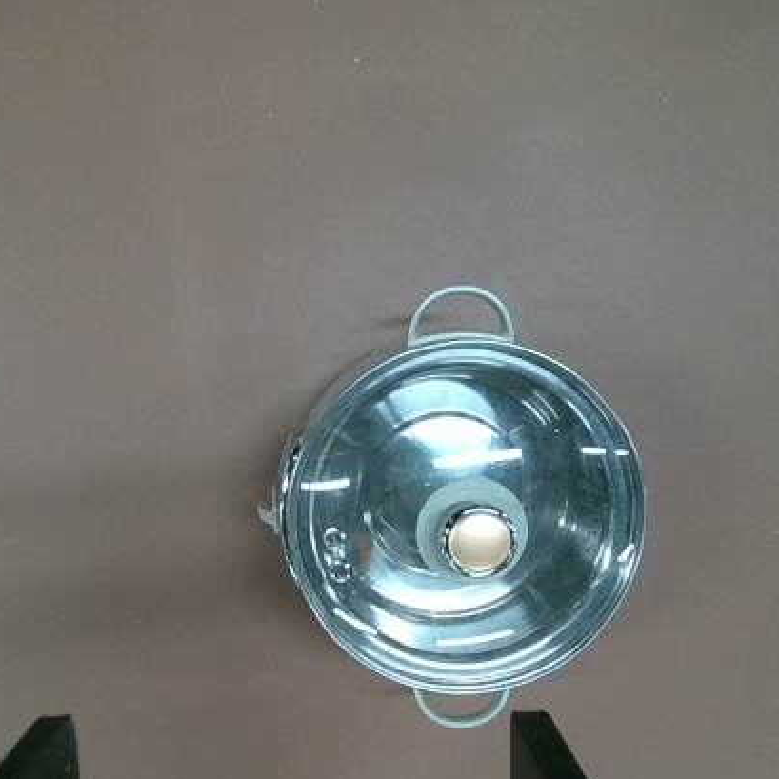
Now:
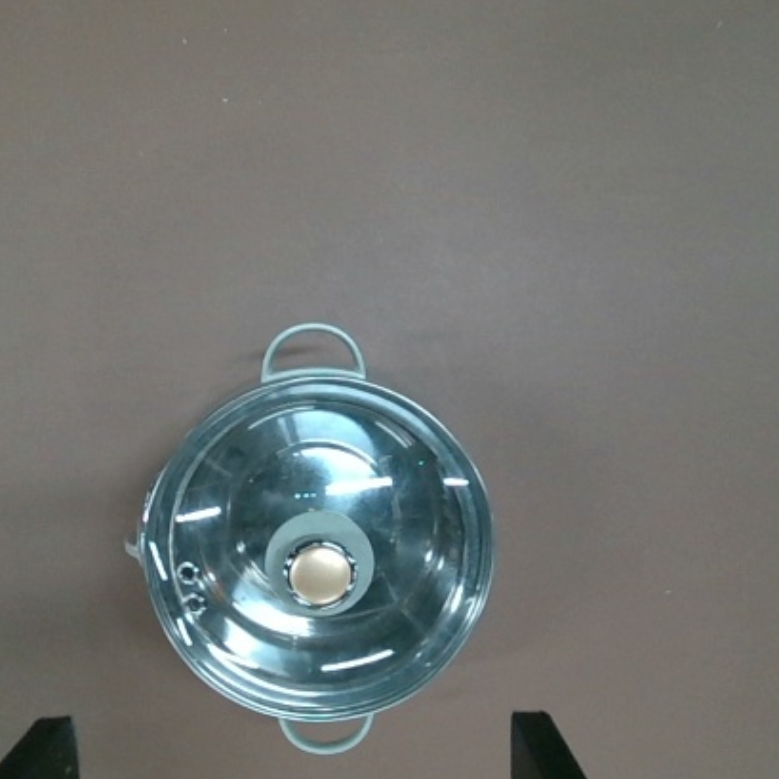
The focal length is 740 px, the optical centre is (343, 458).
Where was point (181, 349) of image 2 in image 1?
[308, 315]
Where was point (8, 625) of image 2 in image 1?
[127, 593]
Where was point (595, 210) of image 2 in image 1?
[738, 173]
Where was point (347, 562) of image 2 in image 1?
[507, 528]
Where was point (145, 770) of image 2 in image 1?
[260, 741]
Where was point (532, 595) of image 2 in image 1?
[659, 573]
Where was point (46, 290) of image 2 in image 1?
[173, 254]
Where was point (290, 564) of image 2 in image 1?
[448, 530]
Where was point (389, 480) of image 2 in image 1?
[520, 452]
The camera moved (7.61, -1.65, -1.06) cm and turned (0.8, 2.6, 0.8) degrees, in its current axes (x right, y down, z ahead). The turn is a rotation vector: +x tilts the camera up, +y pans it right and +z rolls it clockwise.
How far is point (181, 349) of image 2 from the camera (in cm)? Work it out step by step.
Match in image 1: (308, 315)
Lens distortion: small
Corrected for the turn = (308, 315) rotated by (-0.8, -2.6, -0.8) degrees = (272, 326)
Disparity in x = 272 - 181 = 91 px
Pixels from centre = 272 - 343 = -71 px
Depth = (focal length * move right - pixels from centre * move ahead) / disparity = (740 * 7.61 - (-71) * (-1.06)) / 91 = (5631.4 - 75.26) / 91 = 5556.14 / 91 = 61.1 cm
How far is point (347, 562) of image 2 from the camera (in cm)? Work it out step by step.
Match in image 1: (507, 528)
Lens distortion: small
Corrected for the turn = (507, 528) rotated by (-0.8, -2.6, -0.8) degrees = (473, 536)
Disparity in x = 473 - 347 = 126 px
Pixels from centre = 473 - 343 = 130 px
Depth = (focal length * move right - pixels from centre * move ahead) / disparity = (740 * 7.61 - 130 * (-1.06)) / 126 = (5631.4 - (-137.8)) / 126 = 5769.2 / 126 = 45.8 cm
